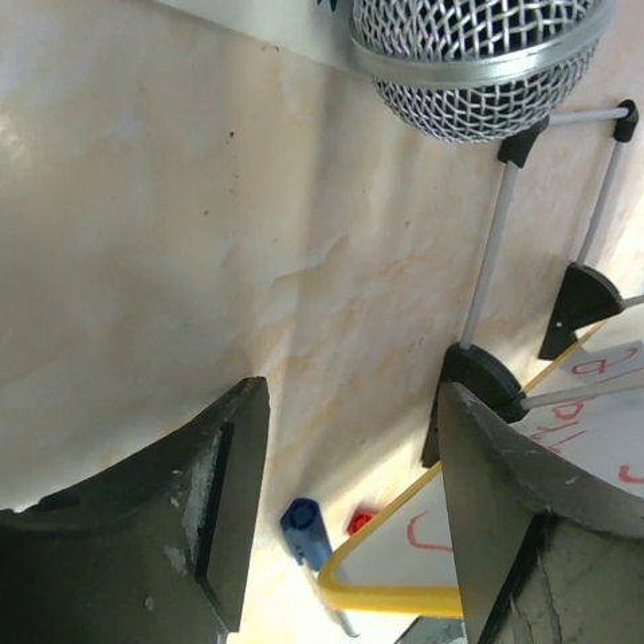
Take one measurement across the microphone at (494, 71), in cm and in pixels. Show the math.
True size ≈ 4.3 cm
Edge pixels: (364, 71), (585, 71)
Size in pixels = 585 - 364 = 221 px
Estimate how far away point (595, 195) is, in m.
0.351
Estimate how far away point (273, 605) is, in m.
0.222
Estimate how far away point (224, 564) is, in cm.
10.1
